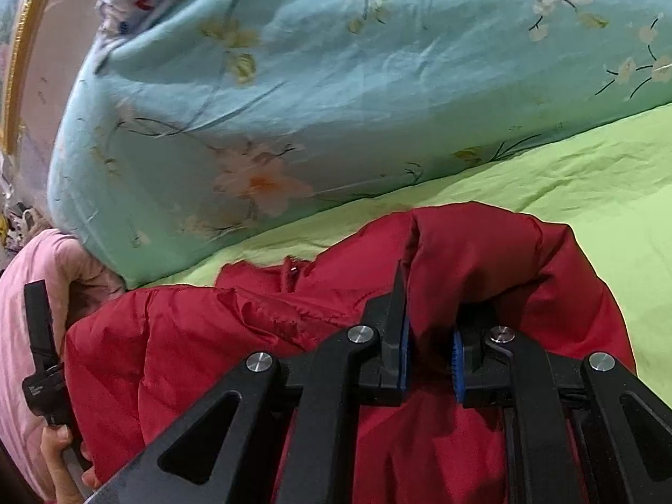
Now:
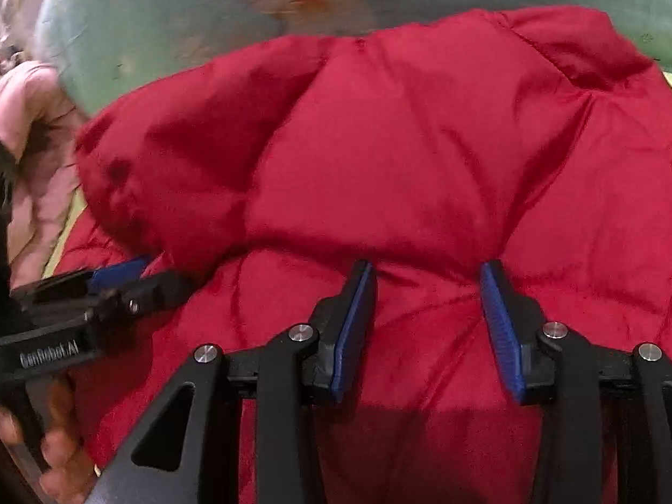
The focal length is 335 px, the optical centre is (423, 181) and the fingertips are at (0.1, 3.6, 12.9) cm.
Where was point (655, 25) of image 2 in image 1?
[518, 115]
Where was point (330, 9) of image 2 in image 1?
[279, 187]
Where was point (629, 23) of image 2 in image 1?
[493, 125]
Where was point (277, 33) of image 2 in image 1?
[250, 207]
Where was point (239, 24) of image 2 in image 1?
[221, 205]
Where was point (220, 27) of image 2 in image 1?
[208, 208]
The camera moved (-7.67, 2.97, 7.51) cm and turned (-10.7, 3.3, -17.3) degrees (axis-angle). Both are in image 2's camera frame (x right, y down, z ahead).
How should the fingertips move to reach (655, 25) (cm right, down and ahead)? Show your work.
In image 1: (518, 115)
Lens distortion: too large to triangulate
Depth by eye: about 16.2 cm
Right of the camera: about 15.1 cm
Down from the camera: about -10.2 cm
Offset = (right, down, depth) - fingertips = (15.1, -10.2, 16.2) - (0.1, 3.6, 12.9) = (15.0, -13.8, 3.3) cm
Would the fingertips close on that exact spot? no
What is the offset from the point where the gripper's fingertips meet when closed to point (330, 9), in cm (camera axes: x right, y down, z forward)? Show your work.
In image 1: (279, 187)
Lens distortion: too large to triangulate
Depth by eye: about 20.7 cm
Right of the camera: about -6.6 cm
Down from the camera: about -12.1 cm
Offset = (right, down, depth) - fingertips = (-6.6, -12.1, 20.7) - (0.1, 3.6, 12.9) = (-6.7, -15.7, 7.8) cm
Would the fingertips close on that exact spot? no
